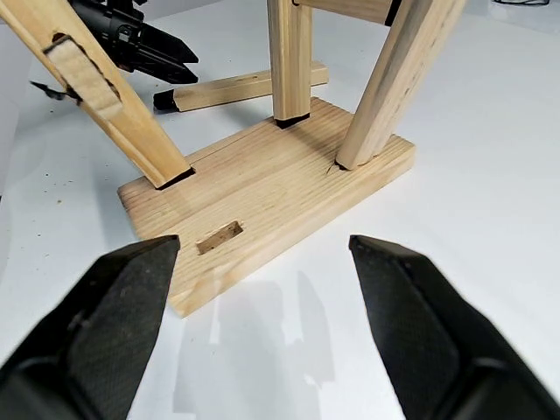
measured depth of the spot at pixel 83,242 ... 0.239 m
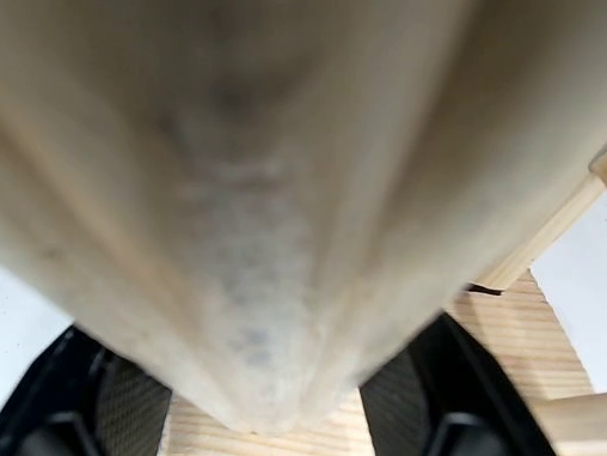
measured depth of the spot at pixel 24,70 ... 0.050 m
